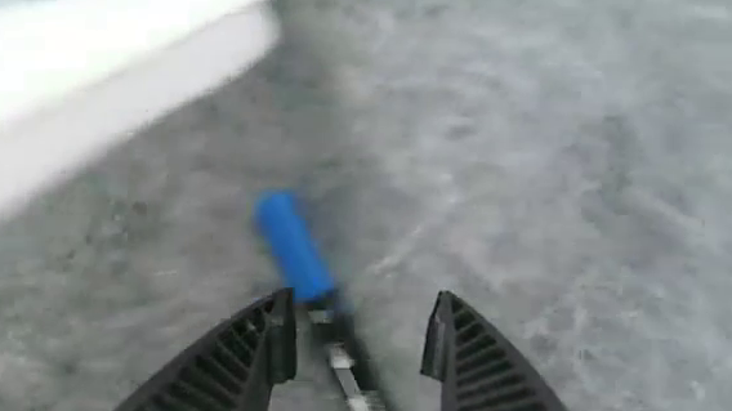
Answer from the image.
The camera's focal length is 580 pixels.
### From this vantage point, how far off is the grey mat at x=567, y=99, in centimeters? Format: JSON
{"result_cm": 16.1}

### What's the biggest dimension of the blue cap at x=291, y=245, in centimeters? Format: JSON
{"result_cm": 2.9}

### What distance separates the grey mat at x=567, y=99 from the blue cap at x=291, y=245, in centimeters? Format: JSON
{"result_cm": 8.7}

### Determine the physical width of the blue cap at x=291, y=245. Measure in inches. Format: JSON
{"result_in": 0.4}

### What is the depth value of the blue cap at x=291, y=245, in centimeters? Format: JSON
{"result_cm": 13.6}

